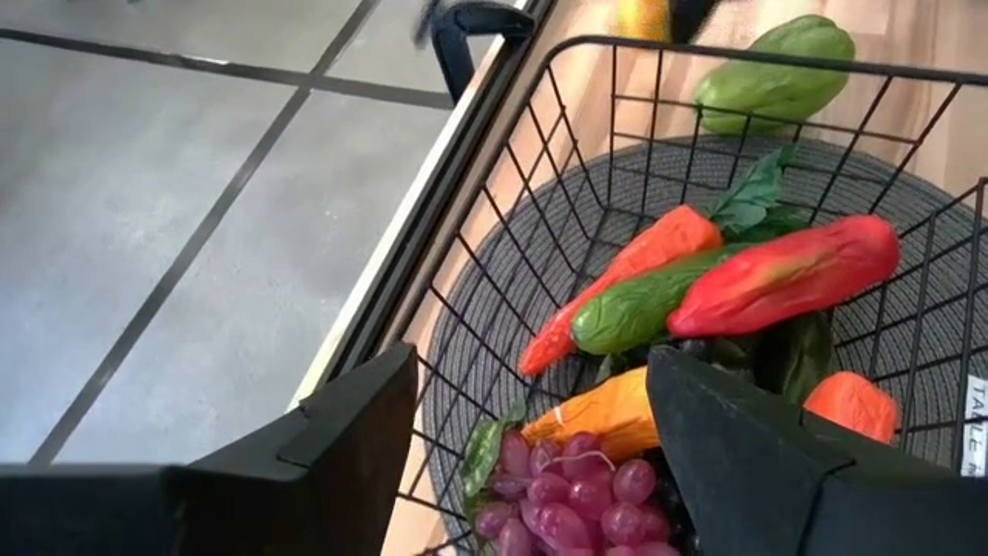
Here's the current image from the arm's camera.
After mirroring the image top-to-bottom, is the leaf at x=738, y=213 on the right or left side?
Right
Would moving the carrot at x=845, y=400 rightward in the camera view bring it horizontally closer to the cucumber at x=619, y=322?
No
If the camera pans steadily, which direction, left or right, makes the leaf drop out of view soonest?
Left
Which side of the cucumber is its far side from the gripper, left or right, as the camera sees it?
Right
If you push the carrot sideways from its right side, as seen from the camera, does it move toward the gripper or away from the gripper?
Toward the gripper
Zoomed in at the bottom of this image and scrolling up, which of the carrot or the red pepper at x=791, y=277 comes into view first?
The carrot
